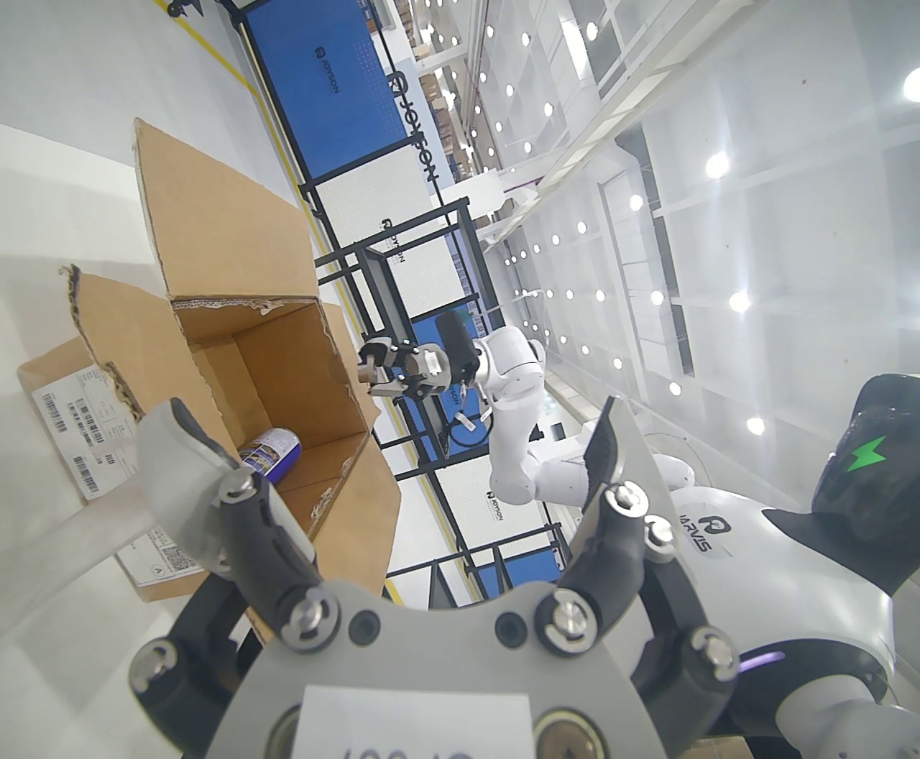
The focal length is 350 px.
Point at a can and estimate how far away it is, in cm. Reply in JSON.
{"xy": [273, 451], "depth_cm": 44.8}
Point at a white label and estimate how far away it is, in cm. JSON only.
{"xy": [90, 428], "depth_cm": 25.7}
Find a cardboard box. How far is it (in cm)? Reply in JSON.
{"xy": [244, 338], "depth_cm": 53.5}
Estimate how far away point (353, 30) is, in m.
2.608
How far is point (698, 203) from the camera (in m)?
4.069
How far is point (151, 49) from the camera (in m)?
1.496
